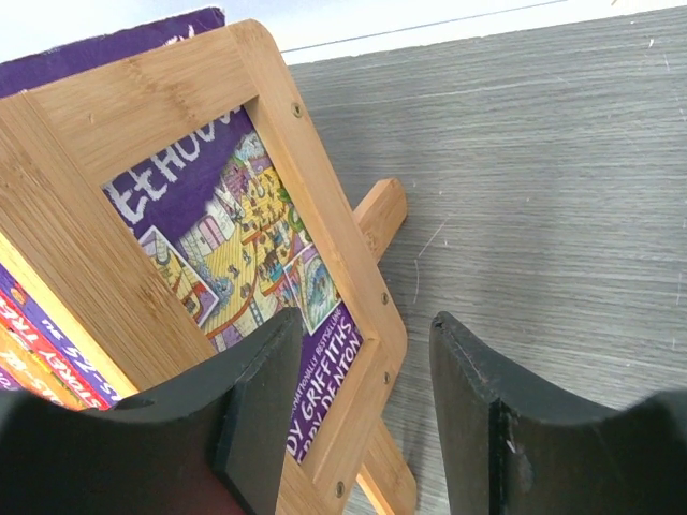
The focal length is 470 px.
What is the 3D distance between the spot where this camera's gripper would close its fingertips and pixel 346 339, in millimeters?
111

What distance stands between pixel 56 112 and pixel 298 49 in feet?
1.031

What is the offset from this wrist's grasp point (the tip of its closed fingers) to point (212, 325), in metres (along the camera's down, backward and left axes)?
(0.006, -0.032, 0.056)

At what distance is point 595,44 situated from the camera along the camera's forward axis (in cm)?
26.9

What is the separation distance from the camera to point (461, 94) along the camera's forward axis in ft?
1.026

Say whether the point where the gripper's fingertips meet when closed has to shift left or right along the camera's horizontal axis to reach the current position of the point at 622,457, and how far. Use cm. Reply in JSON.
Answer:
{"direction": "right", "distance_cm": 1.9}

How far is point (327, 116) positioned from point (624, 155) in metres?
0.219

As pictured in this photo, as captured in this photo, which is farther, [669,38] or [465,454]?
[669,38]

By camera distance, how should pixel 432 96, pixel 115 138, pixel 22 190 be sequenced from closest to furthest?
1. pixel 22 190
2. pixel 115 138
3. pixel 432 96

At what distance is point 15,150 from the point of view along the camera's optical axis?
0.401 ft

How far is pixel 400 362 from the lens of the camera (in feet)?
0.926

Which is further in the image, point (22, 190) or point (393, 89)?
point (393, 89)

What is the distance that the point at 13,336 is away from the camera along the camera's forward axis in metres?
0.161

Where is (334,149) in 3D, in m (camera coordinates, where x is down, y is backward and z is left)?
(-0.084, -0.366, 0.006)

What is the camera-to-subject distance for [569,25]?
27.9cm

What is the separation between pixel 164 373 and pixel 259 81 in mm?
129

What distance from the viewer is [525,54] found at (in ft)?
0.957

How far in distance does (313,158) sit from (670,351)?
20.3cm

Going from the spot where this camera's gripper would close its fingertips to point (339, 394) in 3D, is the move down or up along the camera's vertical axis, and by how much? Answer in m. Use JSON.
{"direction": "down", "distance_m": 0.051}

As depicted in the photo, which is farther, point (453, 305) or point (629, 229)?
point (453, 305)

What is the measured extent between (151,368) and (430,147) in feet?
0.777

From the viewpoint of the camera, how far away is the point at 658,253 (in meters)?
0.230

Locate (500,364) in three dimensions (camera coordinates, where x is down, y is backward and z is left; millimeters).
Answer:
(22, -96, -33)

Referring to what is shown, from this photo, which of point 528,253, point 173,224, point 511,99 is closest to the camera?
point 173,224

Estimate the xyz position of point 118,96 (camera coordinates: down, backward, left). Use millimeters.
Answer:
(-50, -149, 70)

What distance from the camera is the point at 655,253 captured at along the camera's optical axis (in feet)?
0.759

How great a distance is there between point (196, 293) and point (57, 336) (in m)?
0.046
